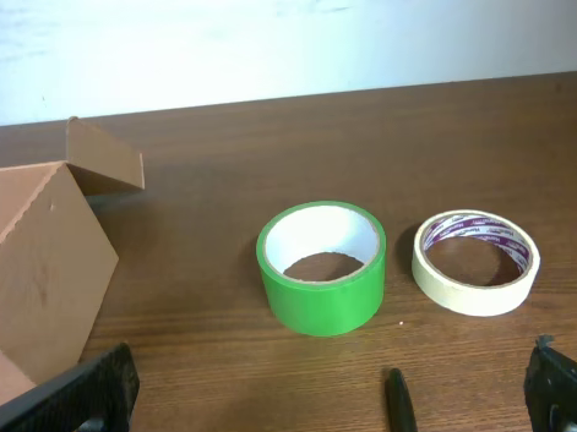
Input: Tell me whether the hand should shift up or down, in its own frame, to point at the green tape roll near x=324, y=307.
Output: Down
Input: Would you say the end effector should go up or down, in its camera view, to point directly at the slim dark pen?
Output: Down
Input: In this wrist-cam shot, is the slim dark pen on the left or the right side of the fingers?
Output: Right
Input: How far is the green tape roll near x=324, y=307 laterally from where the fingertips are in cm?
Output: Left by 0.6 centimetres
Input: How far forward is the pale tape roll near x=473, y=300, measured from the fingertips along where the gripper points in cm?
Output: Approx. 15.4 centimetres
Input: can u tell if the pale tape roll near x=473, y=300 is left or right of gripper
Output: Right
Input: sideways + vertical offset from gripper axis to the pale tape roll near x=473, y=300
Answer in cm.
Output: Right by 9.6 centimetres and down by 9.3 centimetres
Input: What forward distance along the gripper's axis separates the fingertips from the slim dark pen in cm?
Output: Approx. 10.2 centimetres
